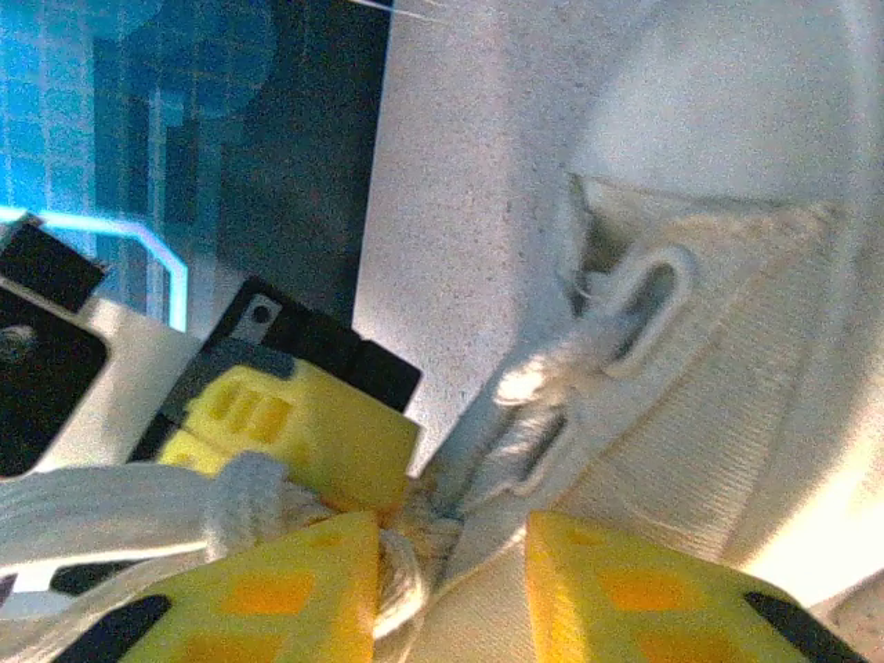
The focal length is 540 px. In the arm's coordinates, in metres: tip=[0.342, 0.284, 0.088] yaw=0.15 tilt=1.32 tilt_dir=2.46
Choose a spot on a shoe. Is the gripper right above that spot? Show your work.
Shoe: pixel (732, 386)
Going straight down, the gripper lands at: (452, 537)
Offset right in the image ≈ 0.037 m
Offset up in the image ≈ 0.021 m
Image right, in the arm's axes = (cos(yaw), sin(yaw)) = (cos(0.15), sin(0.15)) = (0.989, 0.149)
Image up, in the arm's axes = (-sin(yaw), cos(yaw)) = (-0.149, 0.989)
Move = offset right * image right + offset up * image up = 0.037 * (0.989, 0.149) + 0.021 * (-0.149, 0.989) = (0.033, 0.026) m
New position = tip + move = (0.342, 0.284) + (0.033, 0.026) = (0.375, 0.310) m
Distance to move = sqrt(0.033^2 + 0.026^2) = 0.042 m
Lined up (within 0.02 m)? 0.042 >= 0.02, so no
